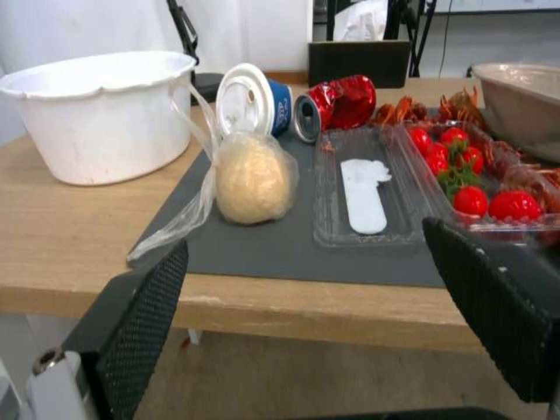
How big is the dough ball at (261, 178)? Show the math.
True span ≈ 7.5 cm
Edge pixels: (216, 178), (291, 178)
Span in pixels = 291 − 216 = 75 px
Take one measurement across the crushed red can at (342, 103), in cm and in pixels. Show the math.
True span ≈ 13.9 cm
Edge pixels: (294, 121), (375, 92)
Span in pixels = √((375 − 294)² + (121 − 92)²) = 86 px
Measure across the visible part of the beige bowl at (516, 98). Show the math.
True span ≈ 11.1 cm
Edge pixels: (516, 64), (516, 145)
Span in pixels = 145 − 64 = 81 px
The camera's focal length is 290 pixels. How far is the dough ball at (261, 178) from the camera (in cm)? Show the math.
Depth = focal length × true span ÷ span in pixels = 290 × 7.5 ÷ 75 = 29.0 cm
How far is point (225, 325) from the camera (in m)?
0.219
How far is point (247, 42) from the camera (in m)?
0.736
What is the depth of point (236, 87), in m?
0.375
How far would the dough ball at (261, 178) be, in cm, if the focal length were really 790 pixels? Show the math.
Depth = focal length × true span ÷ span in pixels = 790 × 7.5 ÷ 75 = 79.0 cm
